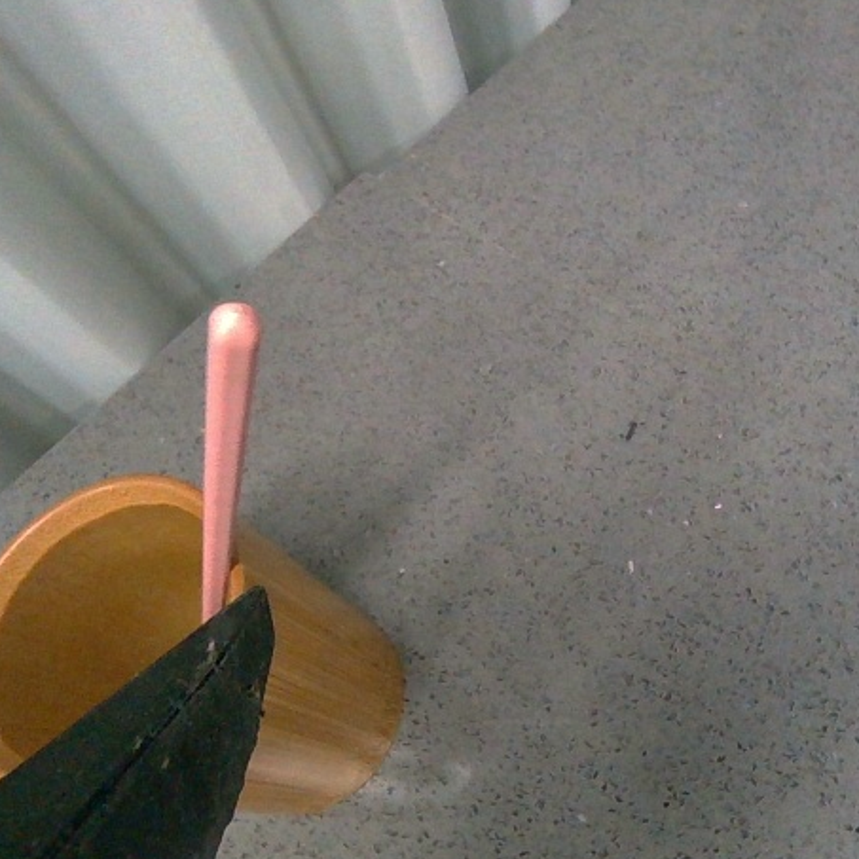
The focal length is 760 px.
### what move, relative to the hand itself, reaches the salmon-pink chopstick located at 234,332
5.0 cm left; 2.5 cm up; 3.4 cm forward.

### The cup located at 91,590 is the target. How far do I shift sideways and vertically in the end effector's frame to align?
13.0 cm left; 8.1 cm down.

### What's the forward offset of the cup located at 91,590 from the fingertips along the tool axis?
9.3 cm.

